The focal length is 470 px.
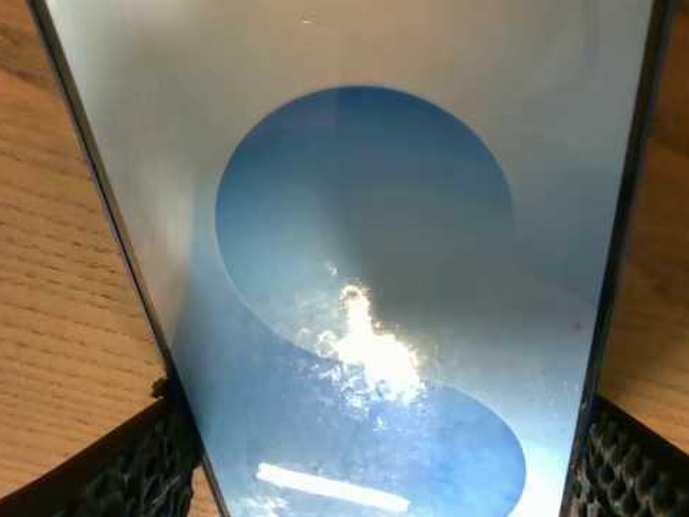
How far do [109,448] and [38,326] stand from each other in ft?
0.10

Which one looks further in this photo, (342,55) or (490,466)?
(490,466)

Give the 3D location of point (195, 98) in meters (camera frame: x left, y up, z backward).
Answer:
(0.020, 0.022, -0.066)

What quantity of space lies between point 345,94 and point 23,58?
0.146ft

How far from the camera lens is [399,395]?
8.1 cm

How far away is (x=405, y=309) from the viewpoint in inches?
2.91

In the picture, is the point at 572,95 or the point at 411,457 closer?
the point at 572,95

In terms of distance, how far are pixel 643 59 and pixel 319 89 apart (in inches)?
1.72

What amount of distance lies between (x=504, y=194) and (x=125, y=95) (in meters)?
0.06

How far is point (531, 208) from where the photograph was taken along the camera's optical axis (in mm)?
66

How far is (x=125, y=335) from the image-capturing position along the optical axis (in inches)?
3.54

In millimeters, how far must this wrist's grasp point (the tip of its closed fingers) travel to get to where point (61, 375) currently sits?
64

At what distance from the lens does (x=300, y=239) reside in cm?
7.2

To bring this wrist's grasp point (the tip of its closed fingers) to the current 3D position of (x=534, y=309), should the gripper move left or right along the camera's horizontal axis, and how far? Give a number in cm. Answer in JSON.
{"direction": "right", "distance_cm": 2.3}

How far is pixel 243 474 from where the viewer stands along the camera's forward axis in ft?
0.32

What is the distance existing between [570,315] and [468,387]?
21 millimetres

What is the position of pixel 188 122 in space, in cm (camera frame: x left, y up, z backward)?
(2.2, 1.9, -6.8)

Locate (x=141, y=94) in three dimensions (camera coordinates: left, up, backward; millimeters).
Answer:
(28, 23, -68)

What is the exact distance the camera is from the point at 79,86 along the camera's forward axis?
0.226ft

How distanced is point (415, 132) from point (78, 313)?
0.224 feet

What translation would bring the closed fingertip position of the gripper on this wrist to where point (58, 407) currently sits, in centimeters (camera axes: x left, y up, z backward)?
(6.6, 0.3, -0.6)

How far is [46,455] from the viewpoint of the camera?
109 mm

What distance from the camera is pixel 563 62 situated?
0.06m
